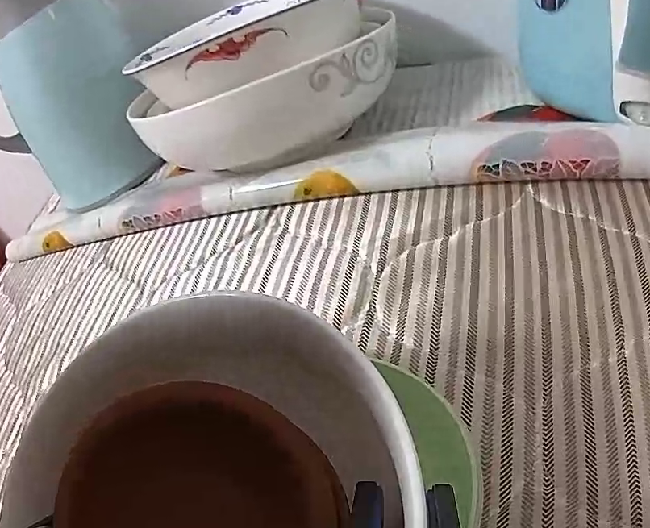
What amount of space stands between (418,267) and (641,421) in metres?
0.125

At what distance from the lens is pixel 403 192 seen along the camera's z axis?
0.281 m

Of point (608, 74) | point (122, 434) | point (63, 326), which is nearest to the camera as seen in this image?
point (122, 434)

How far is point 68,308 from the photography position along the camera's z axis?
32.8 centimetres

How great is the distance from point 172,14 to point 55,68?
134mm

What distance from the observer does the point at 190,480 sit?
11.5 centimetres

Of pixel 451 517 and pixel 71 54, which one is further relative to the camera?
pixel 71 54

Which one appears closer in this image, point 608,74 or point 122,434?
point 122,434

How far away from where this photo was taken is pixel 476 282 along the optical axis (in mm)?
220

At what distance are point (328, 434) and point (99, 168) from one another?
353 millimetres

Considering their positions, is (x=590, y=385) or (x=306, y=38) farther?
(x=306, y=38)

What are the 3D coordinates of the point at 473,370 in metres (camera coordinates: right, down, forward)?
(0.059, 0.042, 0.189)

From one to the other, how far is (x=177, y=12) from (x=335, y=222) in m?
0.300

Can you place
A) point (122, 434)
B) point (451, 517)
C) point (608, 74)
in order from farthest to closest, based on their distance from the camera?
point (608, 74), point (122, 434), point (451, 517)

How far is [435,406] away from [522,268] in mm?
100

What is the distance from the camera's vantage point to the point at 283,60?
0.273m

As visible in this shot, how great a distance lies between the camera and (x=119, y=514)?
4.21 inches

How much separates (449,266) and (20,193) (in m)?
0.647

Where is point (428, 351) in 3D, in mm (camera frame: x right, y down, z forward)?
(43, 37, 203)

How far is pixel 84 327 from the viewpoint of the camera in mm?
305

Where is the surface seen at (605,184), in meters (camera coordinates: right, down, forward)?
(0.148, -0.050, 0.238)

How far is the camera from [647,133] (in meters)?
0.217

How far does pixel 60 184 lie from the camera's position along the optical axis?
40.4cm
